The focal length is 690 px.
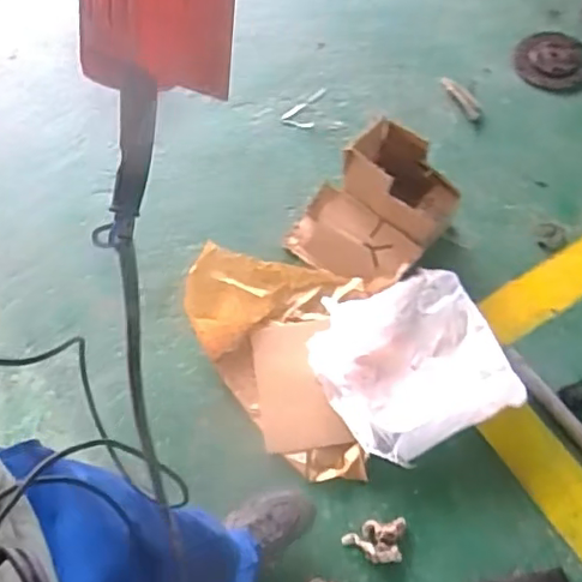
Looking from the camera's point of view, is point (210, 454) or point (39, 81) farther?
point (39, 81)

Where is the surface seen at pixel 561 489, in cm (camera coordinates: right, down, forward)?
(49.5, 36.3, 125.3)

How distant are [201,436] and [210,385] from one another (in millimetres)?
105

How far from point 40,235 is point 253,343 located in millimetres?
577

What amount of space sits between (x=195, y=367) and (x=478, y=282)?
0.617 m

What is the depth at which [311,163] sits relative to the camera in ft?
5.362

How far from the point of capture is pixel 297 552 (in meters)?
1.233

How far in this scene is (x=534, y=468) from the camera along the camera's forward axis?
1.265 m

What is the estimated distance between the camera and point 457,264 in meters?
1.482

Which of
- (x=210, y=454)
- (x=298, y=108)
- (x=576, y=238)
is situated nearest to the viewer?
(x=210, y=454)

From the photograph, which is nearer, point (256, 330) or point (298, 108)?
point (256, 330)

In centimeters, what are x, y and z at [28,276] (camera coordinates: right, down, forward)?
(-57.4, -3.1, 152.0)

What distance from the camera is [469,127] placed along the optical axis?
164.7cm

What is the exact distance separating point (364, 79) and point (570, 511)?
1.091m

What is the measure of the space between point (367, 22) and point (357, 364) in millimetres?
943

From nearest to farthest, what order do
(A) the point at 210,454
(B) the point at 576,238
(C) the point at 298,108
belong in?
1. (A) the point at 210,454
2. (B) the point at 576,238
3. (C) the point at 298,108

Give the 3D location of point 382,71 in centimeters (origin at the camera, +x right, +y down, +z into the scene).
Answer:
(22.4, -53.7, 174.0)

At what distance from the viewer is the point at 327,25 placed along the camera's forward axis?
1810 millimetres

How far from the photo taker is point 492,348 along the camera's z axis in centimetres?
133.8

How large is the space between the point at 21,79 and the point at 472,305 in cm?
122.5

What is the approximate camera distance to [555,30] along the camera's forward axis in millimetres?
1816

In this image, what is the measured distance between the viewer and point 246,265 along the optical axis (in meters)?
1.461

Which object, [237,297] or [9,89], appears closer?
[237,297]
